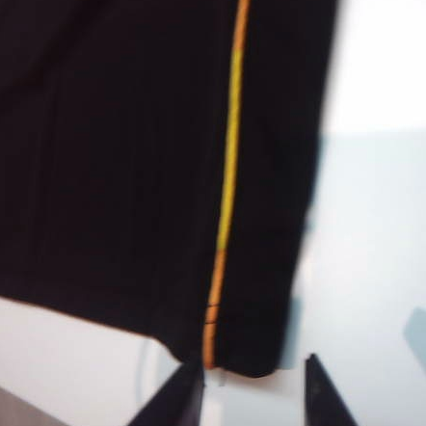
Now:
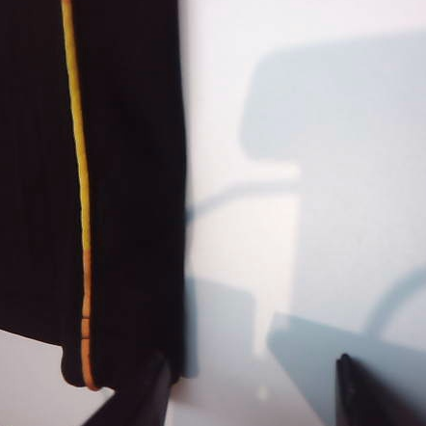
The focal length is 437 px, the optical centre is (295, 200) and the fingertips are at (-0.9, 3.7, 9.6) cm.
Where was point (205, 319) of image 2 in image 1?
[303, 319]
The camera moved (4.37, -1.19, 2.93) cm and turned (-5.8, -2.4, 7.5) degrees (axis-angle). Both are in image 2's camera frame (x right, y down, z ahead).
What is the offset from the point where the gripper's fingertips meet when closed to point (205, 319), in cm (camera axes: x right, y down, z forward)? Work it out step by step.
Match in image 1: (303, 319)
Lens distortion: small
Corrected for the turn = (303, 319) rotated by (5.8, 2.4, -7.5) degrees = (333, 270)
Disparity in x = 333 - 205 = 128 px
Pixels from centre = 333 - 295 = 38 px
Depth = (focal length × move right - pixels from centre × move ahead) / disparity = (437 × 4.37 - 38 × 2.93) / 128 = (1909.69 - 111.34) / 128 = 1798.35 / 128 = 14.0 cm
Right of the camera = (x - centre x) × depth / focal length = (205 - 295) × 14.0 / 437 = -2.9 cm
Down from the camera = (y - centre y) × depth / focal length = (319 - 200) × 14.0 / 437 = 3.8 cm
From the fingertips = (right, down, depth) - fingertips = (-2.9, 3.8, 14.0) - (-0.9, 3.7, 9.6) = (-2.0, 0.1, 4.4) cm
Between the fingers? no
